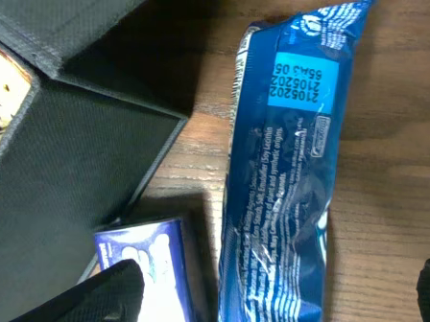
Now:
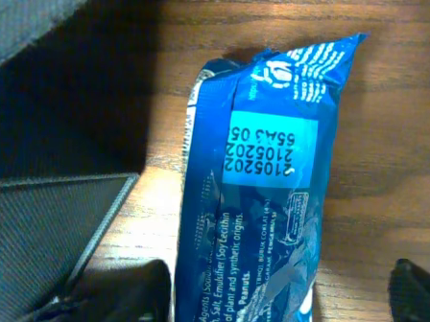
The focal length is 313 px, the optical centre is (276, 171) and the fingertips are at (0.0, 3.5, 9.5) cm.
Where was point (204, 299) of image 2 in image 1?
[251, 192]
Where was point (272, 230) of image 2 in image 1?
[302, 142]
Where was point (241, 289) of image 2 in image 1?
[278, 185]
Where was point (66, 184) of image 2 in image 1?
[133, 110]
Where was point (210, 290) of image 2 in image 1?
[255, 186]
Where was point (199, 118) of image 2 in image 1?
[251, 57]
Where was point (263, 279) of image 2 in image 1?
[294, 180]
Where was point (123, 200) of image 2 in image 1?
[174, 140]
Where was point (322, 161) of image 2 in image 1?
[341, 96]
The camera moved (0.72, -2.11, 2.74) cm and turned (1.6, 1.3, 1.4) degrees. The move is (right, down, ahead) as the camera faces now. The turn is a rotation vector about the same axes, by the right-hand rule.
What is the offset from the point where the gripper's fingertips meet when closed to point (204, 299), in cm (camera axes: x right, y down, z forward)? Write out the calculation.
Match in image 1: (251, 192)
Lens distortion: small
With the camera's turn undone = (251, 192) rotated by (-1.6, -1.3, -1.4) degrees = (244, 202)
Disparity in y = 202 - 299 = -97 px
Pixels from centre = 202 - 171 = 31 px
Depth = (focal length * move down - pixels from centre * move ahead) / disparity = (313 * (-2.11) - 31 * 2.74) / (-97) = (-660.43 - 84.94) / (-97) = -745.37 / (-97) = 7.7 cm
Right of the camera = (x - centre x) * depth / focal length = (204 - 276) * 7.7 / 313 = -1.8 cm
Down from the camera = (y - centre y) * depth / focal length = (299 - 171) * 7.7 / 313 = 3.1 cm
Offset = (right, down, depth) - fingertips = (-1.8, 3.1, 7.7) - (0.0, 3.5, 9.5) = (-1.8, -0.4, -1.8) cm
Would the fingertips close on that exact spot? maybe
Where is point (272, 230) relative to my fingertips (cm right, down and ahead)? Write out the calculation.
Match in image 1: (302, 142)
Lens distortion: small
With the camera's turn undone = (302, 142) rotated by (-1.6, -1.3, -1.4) degrees = (294, 150)
Disparity in y = 150 - 230 = -80 px
Pixels from centre = 150 - 171 = -21 px
Depth = (focal length * move down - pixels from centre * move ahead) / disparity = (313 * (-2.11) - (-21) * 2.74) / (-80) = (-660.43 - (-57.54)) / (-80) = -602.89 / (-80) = 7.5 cm
Right of the camera = (x - centre x) * depth / focal length = (272 - 276) * 7.5 / 313 = -0.1 cm
Down from the camera = (y - centre y) * depth / focal length = (230 - 171) * 7.5 / 313 = 1.4 cm
Offset = (right, down, depth) - fingertips = (-0.1, 1.4, 7.5) - (0.0, 3.5, 9.5) = (-0.1, -2.1, -2.0) cm
Would the fingertips close on that exact spot? no
